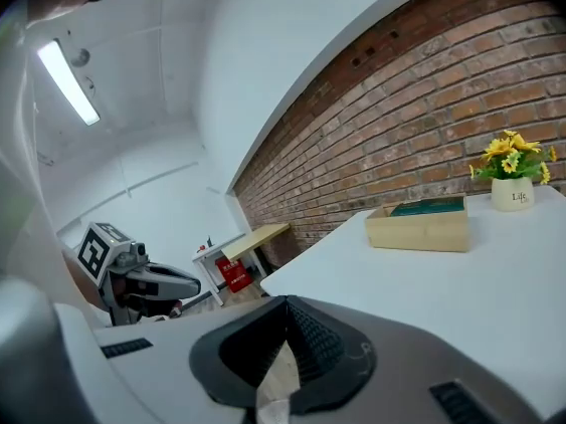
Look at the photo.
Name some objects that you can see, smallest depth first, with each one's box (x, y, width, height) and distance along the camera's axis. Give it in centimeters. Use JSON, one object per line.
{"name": "wooden table", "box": [222, 223, 68, 54], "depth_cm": 146.7}
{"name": "red bag", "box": [215, 257, 38, 35], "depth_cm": 210.8}

